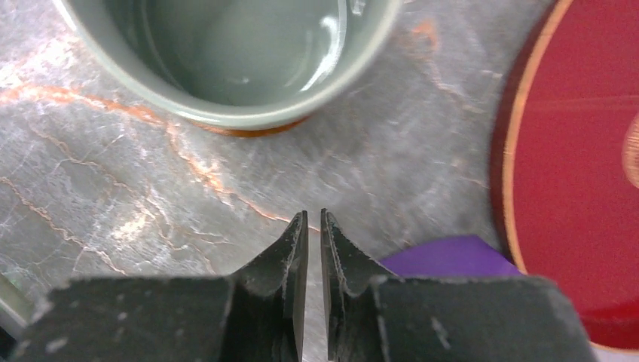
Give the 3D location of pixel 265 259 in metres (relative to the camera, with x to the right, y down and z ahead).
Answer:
(-0.014, 0.021, 0.090)

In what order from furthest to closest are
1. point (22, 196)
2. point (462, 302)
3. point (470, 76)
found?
point (470, 76), point (22, 196), point (462, 302)

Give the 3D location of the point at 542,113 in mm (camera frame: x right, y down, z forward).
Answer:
(143, -44, 206)

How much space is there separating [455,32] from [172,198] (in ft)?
0.617

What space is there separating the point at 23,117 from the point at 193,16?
0.096m

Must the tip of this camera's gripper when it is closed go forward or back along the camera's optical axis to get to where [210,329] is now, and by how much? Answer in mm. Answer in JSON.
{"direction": "back", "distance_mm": 114}

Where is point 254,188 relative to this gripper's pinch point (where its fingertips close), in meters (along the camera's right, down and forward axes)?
(-0.035, -0.013, 0.036)

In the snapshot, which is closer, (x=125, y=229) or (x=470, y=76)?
(x=125, y=229)

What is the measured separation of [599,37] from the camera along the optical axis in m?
0.205

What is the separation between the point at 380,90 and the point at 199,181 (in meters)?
0.114

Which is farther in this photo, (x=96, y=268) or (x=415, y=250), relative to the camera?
(x=415, y=250)

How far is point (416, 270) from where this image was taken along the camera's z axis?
19.6cm

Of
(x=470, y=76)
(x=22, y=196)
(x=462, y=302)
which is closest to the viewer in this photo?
(x=462, y=302)

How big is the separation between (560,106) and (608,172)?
2.60 inches

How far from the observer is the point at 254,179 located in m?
0.185

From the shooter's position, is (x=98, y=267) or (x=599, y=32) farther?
(x=599, y=32)

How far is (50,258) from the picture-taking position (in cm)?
17.2

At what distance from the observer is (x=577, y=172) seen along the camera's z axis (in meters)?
0.221

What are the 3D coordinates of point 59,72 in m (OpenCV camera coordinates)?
(-0.126, -0.053, 0.157)

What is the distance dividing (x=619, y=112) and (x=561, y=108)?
4.8 cm

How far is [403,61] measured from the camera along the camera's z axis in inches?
7.38

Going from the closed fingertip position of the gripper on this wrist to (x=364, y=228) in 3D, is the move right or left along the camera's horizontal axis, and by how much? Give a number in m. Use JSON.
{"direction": "right", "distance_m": 0.031}

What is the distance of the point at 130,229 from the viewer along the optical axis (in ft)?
0.581

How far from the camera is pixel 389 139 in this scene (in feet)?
0.640

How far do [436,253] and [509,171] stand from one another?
6.4 cm

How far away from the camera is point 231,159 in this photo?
0.591 ft

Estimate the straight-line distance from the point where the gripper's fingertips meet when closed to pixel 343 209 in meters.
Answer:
0.052
